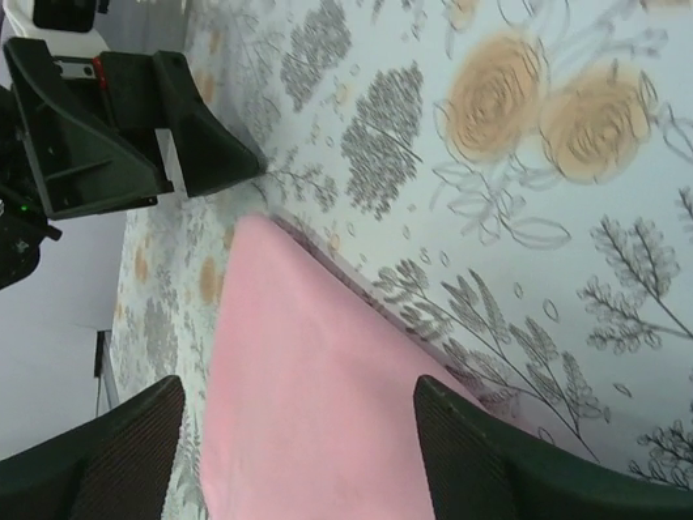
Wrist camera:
The floral cloth located at x=498, y=163 would linger in the frame longest under a pan in which direction, right or left?
[a] left
[b] right
[b]
Suppose a robot must pull the floral cloth located at x=498, y=163, not push it, so it ends up further off-centre in the image. Which side of the floral cloth located at x=498, y=163 should the gripper hold, left or right?
[a] left
[b] right
[b]
